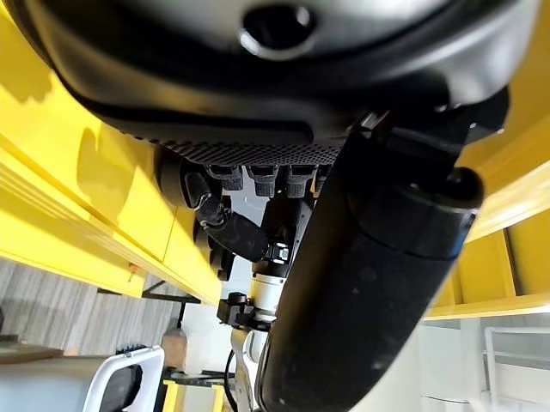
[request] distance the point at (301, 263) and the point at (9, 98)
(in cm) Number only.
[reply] 25.5
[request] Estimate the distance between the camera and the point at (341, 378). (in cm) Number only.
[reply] 7.3
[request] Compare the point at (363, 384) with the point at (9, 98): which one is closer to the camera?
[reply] point at (363, 384)
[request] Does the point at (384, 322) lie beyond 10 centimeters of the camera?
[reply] nope
